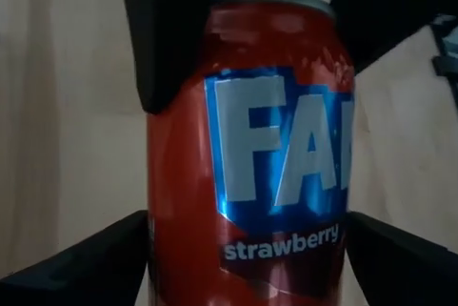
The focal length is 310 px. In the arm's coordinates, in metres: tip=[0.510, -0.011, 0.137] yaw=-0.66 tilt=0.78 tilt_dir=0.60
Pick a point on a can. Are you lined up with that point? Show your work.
Can: at (249, 172)
Spot straight below the gripper: (257, 228)
Offset right in the image ≈ -0.017 m
Offset up in the image ≈ 0.003 m
Image right, in the arm's axes = (cos(yaw), sin(yaw)) = (cos(-0.66), sin(-0.66)) = (0.790, -0.613)
Image up, in the arm's axes = (-sin(yaw), cos(yaw)) = (0.613, 0.790)
Move = offset right × image right + offset up × image up = -0.017 × (0.790, -0.613) + 0.003 × (0.613, 0.790) = (-0.012, 0.013) m
Target = tip + move = (0.510, -0.011) + (-0.012, 0.013) = (0.498, 0.002) m
Distance to move = √((-0.012)² + 0.013²) = 0.018 m
Lined up (within 0.02 m)? 0.018 < 0.02, so yes
